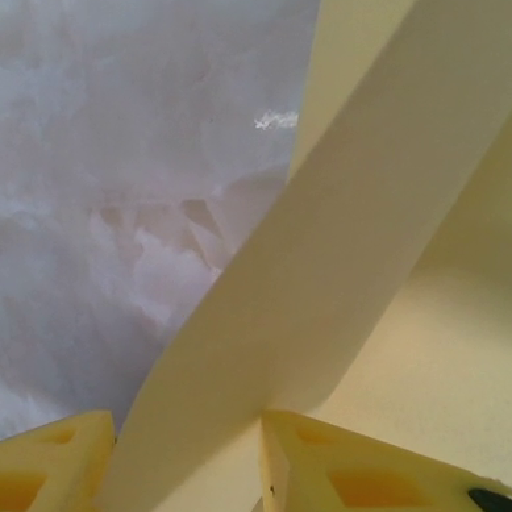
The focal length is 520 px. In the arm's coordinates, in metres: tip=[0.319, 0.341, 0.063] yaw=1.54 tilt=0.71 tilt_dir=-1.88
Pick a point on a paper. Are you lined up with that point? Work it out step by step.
Paper: at (273, 337)
Spot straight below the gripper: (188, 434)
Offset right in the picture ~ 0.011 m
Offset up in the picture ~ 0.020 m
Picture right, in the arm's axes = (cos(yaw), sin(yaw)) = (cos(1.54), sin(1.54)) = (0.031, 1.000)
Picture up, in the arm's axes = (-sin(yaw), cos(yaw)) = (-1.000, 0.031)
Move = offset right * picture right + offset up * picture up = 0.011 * (0.031, 1.000) + 0.020 * (-1.000, 0.031) = (-0.020, 0.012) m
New position = tip + move = (0.319, 0.341) + (-0.020, 0.012) = (0.299, 0.353) m
Length of the move = sqrt((-0.020)**2 + 0.012**2) = 0.023 m
Lined up (within 0.02 m)? 0.023 >= 0.02, so no
